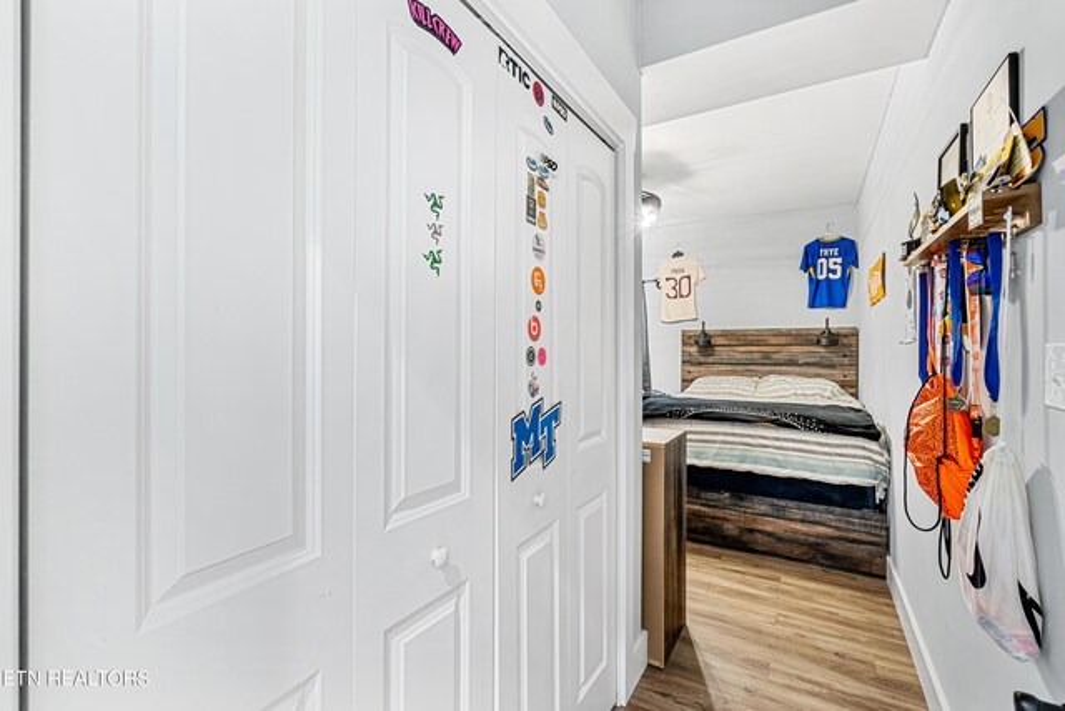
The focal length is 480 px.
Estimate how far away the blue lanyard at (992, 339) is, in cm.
111.8
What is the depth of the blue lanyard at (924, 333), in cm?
166.1
